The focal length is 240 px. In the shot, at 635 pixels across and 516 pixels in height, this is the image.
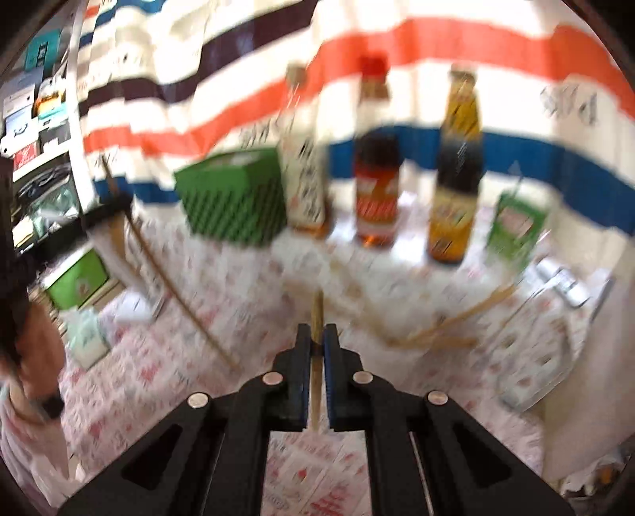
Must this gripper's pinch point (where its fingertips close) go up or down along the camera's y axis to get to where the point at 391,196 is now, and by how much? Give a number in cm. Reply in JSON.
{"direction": "up", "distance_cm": 12.6}

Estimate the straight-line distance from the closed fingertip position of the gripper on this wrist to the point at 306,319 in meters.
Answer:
0.305

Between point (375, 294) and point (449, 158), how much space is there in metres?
0.208

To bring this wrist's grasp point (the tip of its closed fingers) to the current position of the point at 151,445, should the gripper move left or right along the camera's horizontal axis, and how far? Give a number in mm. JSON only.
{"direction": "left", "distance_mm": 47}

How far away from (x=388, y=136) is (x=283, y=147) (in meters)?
0.138

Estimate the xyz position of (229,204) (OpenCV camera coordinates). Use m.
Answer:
(-0.123, -0.091, 0.325)

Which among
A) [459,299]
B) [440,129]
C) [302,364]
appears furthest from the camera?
[459,299]

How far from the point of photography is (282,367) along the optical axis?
0.085 m

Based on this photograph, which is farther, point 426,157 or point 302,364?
point 426,157

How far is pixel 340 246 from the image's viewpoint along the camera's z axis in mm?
339

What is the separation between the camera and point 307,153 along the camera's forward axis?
11.32 inches

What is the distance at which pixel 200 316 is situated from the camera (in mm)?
443

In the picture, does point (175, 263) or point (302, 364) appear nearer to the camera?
point (302, 364)

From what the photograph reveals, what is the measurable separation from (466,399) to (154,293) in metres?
0.644

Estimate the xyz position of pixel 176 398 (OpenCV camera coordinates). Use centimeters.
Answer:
(-21.7, 20.2, 29.2)

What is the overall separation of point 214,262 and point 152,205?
22.3 cm

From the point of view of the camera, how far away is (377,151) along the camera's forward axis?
258 millimetres

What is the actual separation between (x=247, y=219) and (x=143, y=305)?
35.3 cm

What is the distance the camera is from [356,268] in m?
0.326

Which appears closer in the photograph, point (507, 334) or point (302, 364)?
point (302, 364)

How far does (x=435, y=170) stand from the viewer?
0.253 metres

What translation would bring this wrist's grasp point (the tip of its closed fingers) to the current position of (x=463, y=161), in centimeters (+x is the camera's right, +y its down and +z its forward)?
(15.4, -14.8, 7.4)

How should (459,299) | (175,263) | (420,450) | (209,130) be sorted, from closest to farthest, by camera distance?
(420,450) < (459,299) < (209,130) < (175,263)

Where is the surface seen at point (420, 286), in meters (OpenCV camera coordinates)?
(0.135, 0.024, 0.295)

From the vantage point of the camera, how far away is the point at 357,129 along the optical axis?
265mm

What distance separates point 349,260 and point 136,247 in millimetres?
629

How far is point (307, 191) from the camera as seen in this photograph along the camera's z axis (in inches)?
12.72
